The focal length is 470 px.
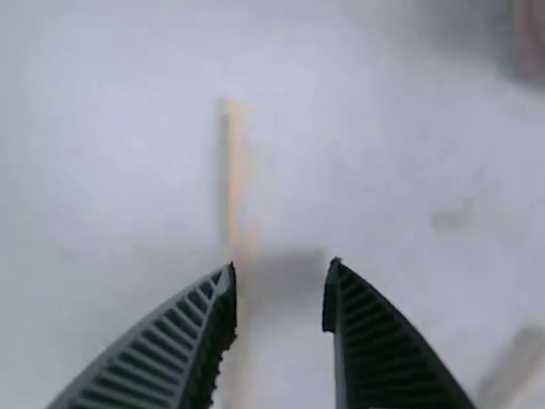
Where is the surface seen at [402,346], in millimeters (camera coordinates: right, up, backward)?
(27, -29, -98)

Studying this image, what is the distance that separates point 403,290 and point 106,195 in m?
0.097

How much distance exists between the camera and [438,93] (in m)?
0.132

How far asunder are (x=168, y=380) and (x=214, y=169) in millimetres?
69

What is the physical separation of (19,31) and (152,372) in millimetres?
110

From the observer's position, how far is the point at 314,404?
0.156 meters

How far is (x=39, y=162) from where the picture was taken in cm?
14.6

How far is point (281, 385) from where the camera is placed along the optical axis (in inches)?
6.11

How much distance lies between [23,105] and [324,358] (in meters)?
0.123

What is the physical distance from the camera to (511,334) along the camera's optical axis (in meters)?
0.144

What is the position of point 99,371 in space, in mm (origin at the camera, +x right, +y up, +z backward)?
(-34, -32, -91)

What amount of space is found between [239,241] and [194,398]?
0.200 ft

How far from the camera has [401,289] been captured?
0.474 feet

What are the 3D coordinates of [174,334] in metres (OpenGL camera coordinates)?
(-0.021, -0.028, -0.102)

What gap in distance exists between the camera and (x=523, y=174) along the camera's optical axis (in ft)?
0.439

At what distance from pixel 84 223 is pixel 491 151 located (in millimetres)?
125

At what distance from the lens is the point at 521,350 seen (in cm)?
14.4

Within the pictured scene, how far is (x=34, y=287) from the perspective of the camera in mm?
156
